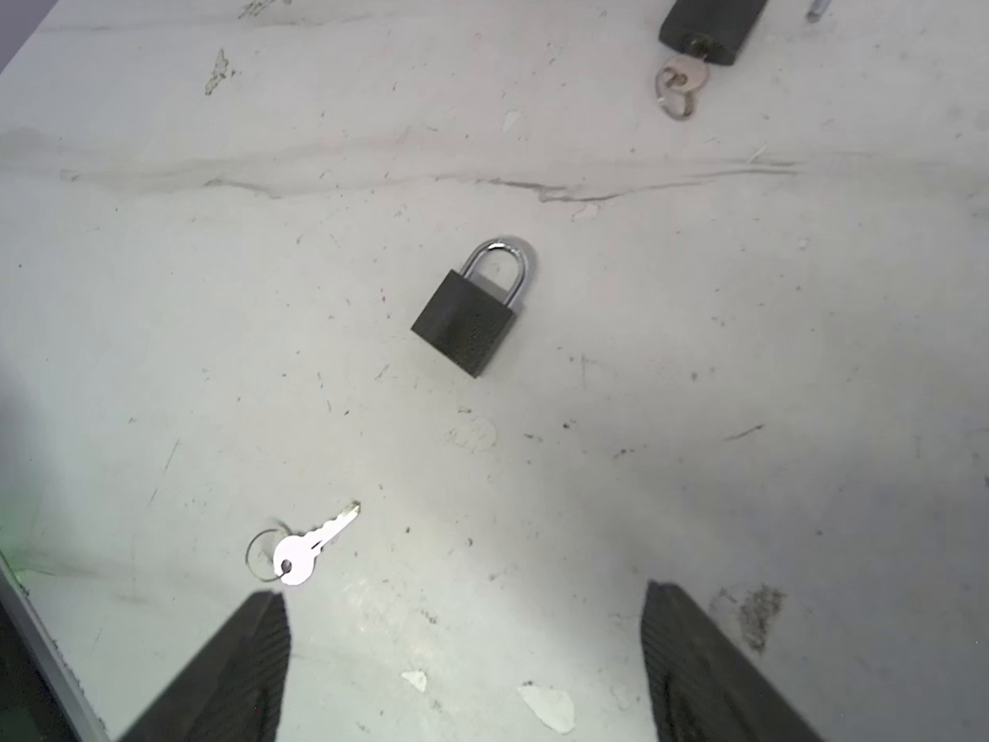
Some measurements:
(1) Would taping a card over the left half of the image leave the small silver key at (x=685, y=72) mostly uncovered?
Solution: yes
(2) Passing an item from the spot of the dark padlock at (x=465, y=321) to the spot of the small silver key at (x=685, y=72), which image direction does it move: left or right?
Solution: right
